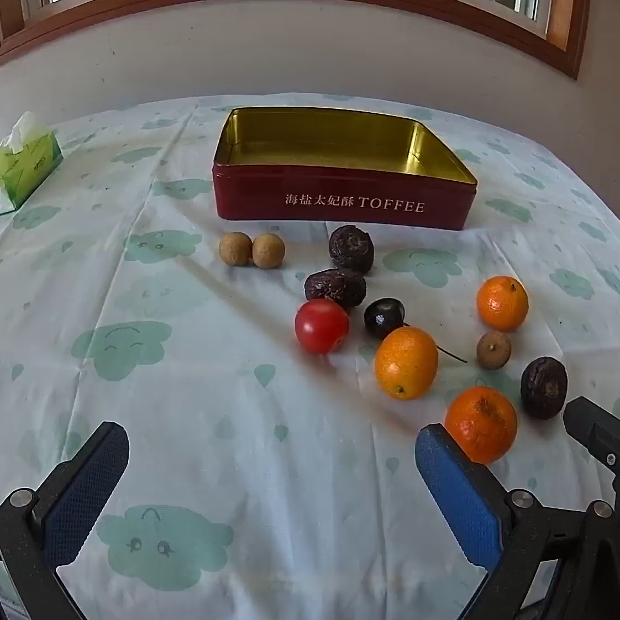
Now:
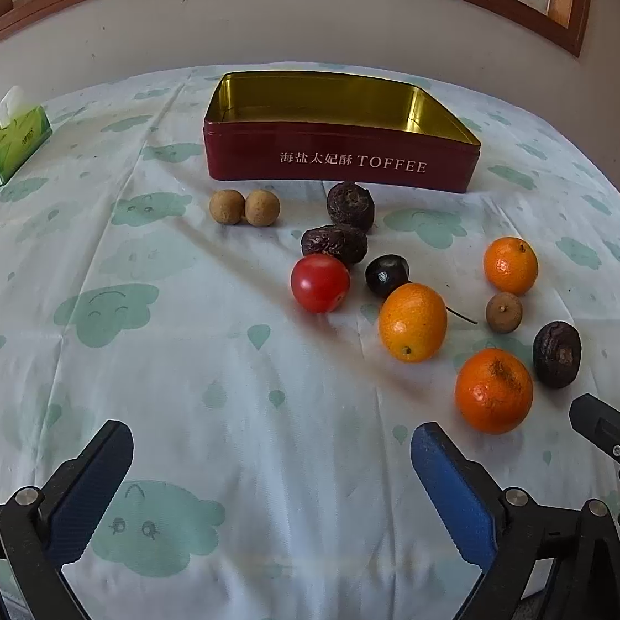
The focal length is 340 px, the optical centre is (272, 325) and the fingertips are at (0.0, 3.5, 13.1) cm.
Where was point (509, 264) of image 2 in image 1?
[500, 303]
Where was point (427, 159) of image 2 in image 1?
[426, 199]
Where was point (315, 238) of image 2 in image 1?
[318, 284]
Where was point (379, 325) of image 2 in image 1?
[375, 366]
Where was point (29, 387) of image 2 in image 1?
[48, 415]
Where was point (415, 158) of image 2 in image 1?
[413, 198]
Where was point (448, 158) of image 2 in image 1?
[445, 197]
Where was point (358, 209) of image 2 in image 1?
[359, 253]
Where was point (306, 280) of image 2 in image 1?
[309, 324]
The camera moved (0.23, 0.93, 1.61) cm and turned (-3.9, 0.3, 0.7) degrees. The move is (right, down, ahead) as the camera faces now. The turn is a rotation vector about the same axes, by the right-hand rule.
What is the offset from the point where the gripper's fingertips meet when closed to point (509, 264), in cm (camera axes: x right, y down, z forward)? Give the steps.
In image 1: (500, 303)
Lens distortion: too large to triangulate
Depth by eye: about 17.6 cm
Right of the camera: about 15.1 cm
Down from the camera: about -3.9 cm
From the fingertips = (right, down, depth) - fingertips = (15.1, -3.9, 17.6) - (0.0, 3.5, 13.1) = (15.1, -7.4, 4.5) cm
If I closed now, would that point be between the fingertips? no
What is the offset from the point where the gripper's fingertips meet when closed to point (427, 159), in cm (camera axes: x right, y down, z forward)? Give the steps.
In image 1: (426, 199)
Lens distortion: too large to triangulate
Depth by eye: about 23.4 cm
Right of the camera: about 12.8 cm
Down from the camera: about -13.6 cm
From the fingertips = (right, down, depth) - fingertips = (12.8, -13.6, 23.4) - (0.0, 3.5, 13.1) = (12.8, -17.1, 10.3) cm
If I closed now, would that point be between the fingertips? no
